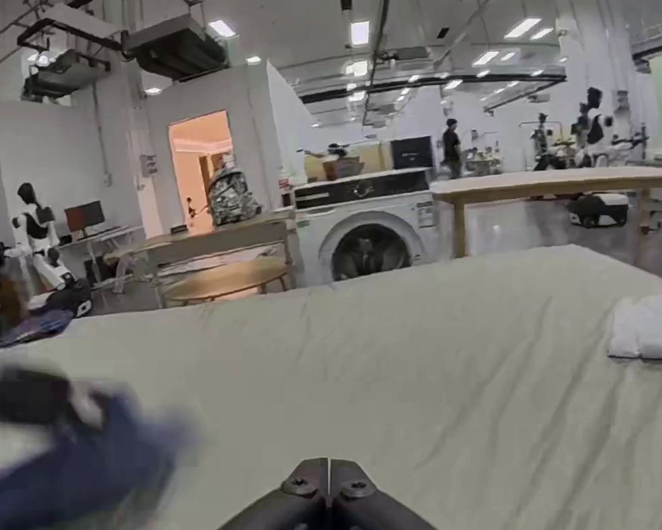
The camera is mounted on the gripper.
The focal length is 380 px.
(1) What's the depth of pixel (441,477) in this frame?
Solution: around 0.35 m
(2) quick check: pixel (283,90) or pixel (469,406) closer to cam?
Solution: pixel (469,406)
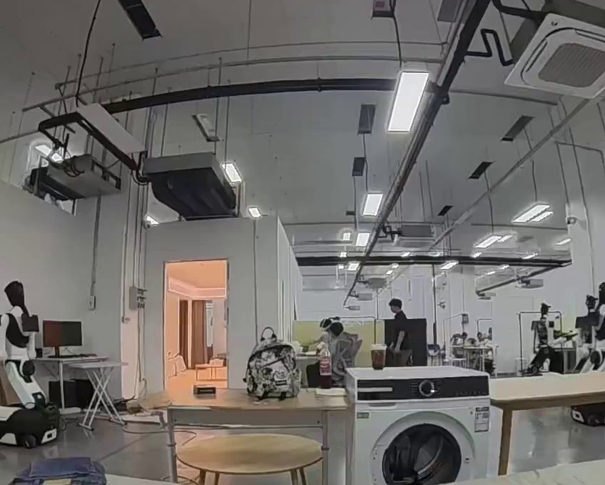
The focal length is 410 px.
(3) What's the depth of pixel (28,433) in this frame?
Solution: around 2.80 m
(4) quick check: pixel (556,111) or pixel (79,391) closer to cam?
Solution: pixel (79,391)
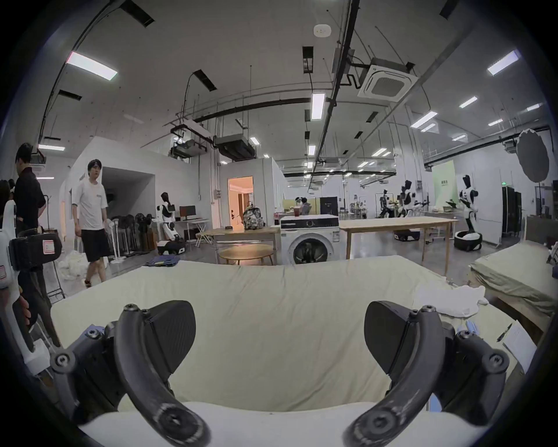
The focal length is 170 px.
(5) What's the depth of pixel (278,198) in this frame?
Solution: around 7.45 m
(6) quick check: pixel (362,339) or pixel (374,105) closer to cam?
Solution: pixel (362,339)
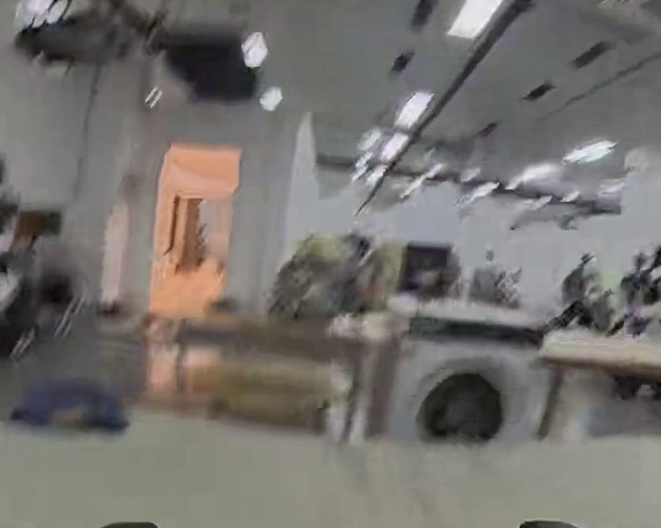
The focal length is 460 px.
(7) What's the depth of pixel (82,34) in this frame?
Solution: around 4.64 m
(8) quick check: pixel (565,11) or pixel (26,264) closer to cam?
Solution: pixel (26,264)
